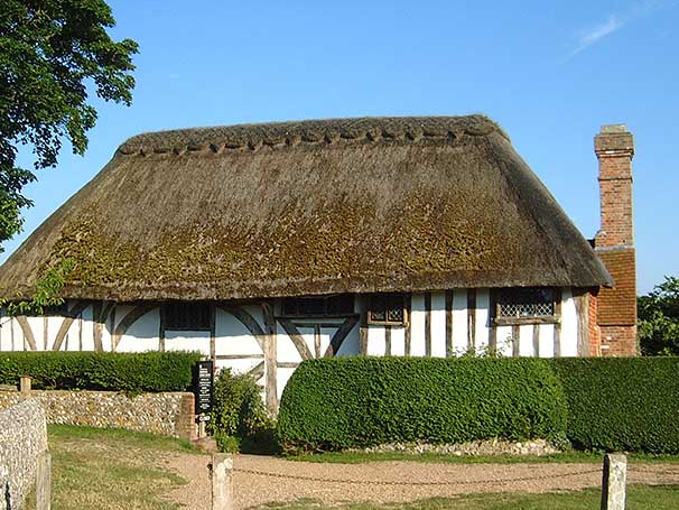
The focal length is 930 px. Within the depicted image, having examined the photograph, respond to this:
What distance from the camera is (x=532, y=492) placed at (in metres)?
13.3

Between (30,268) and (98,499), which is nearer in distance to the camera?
(98,499)

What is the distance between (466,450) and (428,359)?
1.81m

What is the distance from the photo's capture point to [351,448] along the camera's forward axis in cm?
1738

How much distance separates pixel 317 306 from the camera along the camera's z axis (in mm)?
20366

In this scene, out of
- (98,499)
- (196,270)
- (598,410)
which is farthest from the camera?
(196,270)

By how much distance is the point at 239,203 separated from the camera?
22.5 m

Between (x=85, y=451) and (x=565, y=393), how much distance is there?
8.70 meters

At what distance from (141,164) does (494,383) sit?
1238 centimetres

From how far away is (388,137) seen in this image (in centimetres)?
2343

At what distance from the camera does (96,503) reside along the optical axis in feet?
37.9

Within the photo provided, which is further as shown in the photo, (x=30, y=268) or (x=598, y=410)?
(x=30, y=268)

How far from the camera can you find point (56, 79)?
21.8 metres

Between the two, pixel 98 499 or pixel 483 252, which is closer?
pixel 98 499

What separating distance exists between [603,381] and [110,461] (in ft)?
29.3

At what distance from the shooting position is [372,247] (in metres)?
20.2

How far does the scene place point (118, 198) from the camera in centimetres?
2373

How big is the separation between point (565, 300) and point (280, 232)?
6469 mm

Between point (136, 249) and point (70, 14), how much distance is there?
563 cm

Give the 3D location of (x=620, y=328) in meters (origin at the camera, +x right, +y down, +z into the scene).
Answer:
(6.32, 1.66, 20.98)

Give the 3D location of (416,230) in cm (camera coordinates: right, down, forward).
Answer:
(167, -53, 2034)

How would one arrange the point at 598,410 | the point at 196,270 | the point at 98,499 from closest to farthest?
the point at 98,499
the point at 598,410
the point at 196,270

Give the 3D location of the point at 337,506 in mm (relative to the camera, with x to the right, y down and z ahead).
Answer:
(-22, 3336, 12326)
